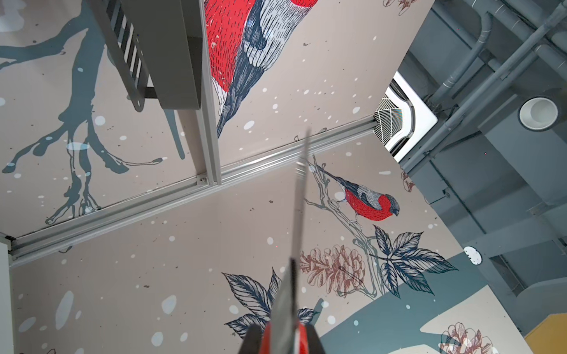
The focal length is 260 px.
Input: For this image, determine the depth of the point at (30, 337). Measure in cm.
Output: 48.9 centimeters
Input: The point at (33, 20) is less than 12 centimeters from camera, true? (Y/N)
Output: N
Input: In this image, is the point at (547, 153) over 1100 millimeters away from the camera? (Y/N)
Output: Y
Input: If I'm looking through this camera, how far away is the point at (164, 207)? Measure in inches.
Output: 25.1 inches
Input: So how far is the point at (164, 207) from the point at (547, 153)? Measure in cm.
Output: 213.4 centimeters
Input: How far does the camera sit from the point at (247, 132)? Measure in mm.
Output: 623 millimeters
